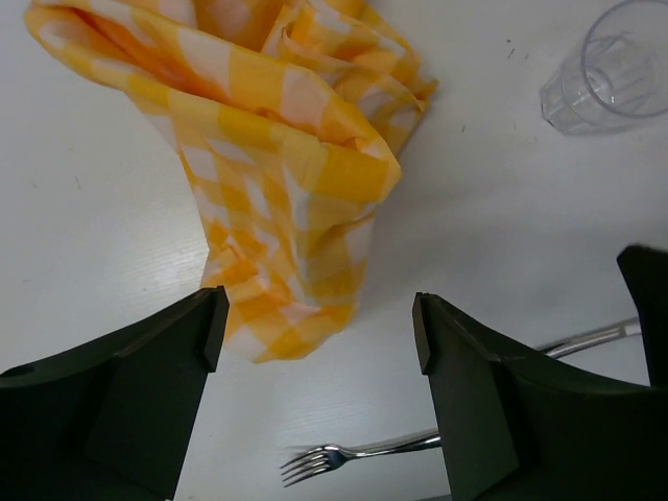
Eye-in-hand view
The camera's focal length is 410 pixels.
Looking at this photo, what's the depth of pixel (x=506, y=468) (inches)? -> 2.9
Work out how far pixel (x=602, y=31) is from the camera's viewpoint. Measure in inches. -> 12.2
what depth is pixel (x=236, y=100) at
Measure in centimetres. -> 18.5
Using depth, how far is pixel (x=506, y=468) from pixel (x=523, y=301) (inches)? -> 13.4
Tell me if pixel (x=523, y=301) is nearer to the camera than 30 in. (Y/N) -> Y
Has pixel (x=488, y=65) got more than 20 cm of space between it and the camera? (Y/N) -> Y
